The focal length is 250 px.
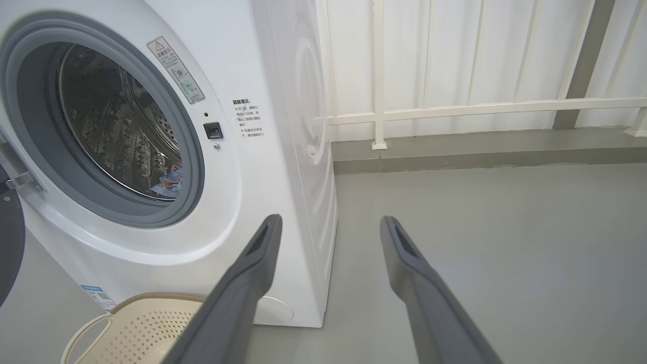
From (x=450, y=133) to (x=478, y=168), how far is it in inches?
9.86

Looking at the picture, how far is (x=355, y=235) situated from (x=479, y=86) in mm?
840

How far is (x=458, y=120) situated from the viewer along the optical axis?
45.64 inches

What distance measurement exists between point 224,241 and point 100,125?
43.0cm

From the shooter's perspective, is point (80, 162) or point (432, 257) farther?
point (432, 257)

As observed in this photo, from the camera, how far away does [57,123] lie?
0.435 metres

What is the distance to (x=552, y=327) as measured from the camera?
0.467 m

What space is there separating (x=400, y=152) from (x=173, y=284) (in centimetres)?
95.6

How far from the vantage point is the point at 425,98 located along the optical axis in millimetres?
1048

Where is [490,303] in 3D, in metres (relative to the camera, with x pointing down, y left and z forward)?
(0.269, -0.369, 0.537)

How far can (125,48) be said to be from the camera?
29.8cm

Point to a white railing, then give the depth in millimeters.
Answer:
(455,109), 1034 millimeters

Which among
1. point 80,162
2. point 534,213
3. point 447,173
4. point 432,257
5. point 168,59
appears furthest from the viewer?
point 447,173

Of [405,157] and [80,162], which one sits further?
[405,157]

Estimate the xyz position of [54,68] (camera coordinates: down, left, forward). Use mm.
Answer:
(-190, 451, 390)

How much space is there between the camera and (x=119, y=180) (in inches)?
20.49

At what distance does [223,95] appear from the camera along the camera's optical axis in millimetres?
296

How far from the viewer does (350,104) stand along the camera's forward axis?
1.099 m
